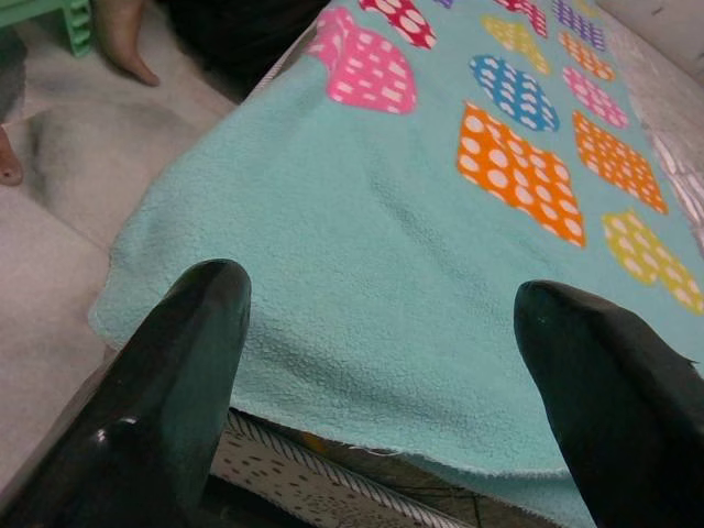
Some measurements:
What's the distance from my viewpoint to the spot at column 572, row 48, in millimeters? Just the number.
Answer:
777
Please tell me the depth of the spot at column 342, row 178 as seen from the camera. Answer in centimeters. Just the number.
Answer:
28.2
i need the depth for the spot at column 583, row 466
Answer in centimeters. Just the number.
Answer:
7.6
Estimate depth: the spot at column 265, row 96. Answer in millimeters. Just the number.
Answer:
282
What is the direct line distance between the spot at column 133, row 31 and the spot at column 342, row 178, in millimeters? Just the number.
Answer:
741
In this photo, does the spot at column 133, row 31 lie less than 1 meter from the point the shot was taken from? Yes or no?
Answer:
yes
